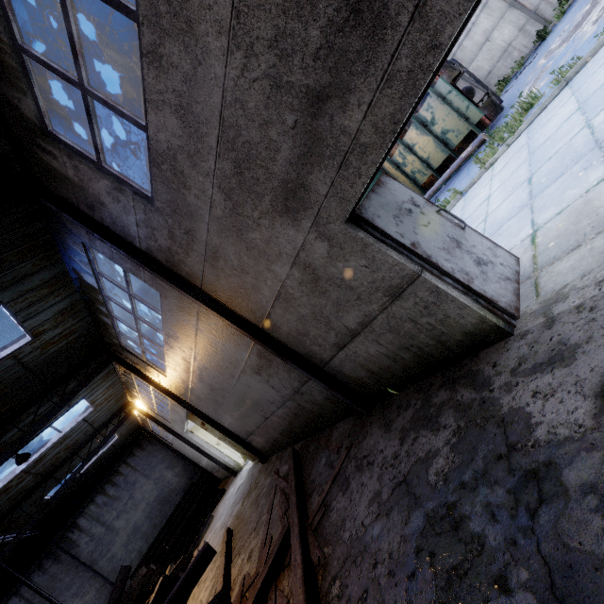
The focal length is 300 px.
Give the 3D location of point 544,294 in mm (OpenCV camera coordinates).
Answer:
(2694, -79, 3361)

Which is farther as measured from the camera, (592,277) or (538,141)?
(538,141)

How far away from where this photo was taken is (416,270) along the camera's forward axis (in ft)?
10.8

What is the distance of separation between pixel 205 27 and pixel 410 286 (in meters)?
3.13

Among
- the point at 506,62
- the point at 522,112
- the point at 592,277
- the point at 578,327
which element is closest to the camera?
the point at 578,327

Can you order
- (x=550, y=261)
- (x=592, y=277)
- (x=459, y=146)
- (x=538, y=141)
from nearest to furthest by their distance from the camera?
1. (x=592, y=277)
2. (x=550, y=261)
3. (x=538, y=141)
4. (x=459, y=146)

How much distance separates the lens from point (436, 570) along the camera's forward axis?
244 cm

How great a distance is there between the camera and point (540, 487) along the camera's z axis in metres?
2.09

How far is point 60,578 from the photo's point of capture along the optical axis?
18.9m

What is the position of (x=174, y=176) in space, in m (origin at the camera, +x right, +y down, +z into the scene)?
(-1.68, -1.65, 3.98)

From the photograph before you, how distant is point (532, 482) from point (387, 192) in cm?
320

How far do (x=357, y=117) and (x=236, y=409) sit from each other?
29.5ft

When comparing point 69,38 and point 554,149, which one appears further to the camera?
point 554,149

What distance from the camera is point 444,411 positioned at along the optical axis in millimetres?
3578

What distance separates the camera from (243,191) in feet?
11.9

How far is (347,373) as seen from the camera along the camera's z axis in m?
5.26

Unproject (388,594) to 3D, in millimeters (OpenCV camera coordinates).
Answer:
(781, 2641, 2730)

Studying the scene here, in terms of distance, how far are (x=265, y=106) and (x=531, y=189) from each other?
16.1ft

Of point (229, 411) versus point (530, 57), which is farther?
point (530, 57)

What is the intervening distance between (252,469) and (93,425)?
367 inches

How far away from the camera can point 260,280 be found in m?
4.63

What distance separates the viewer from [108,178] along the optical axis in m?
4.64

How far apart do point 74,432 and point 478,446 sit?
18350 millimetres
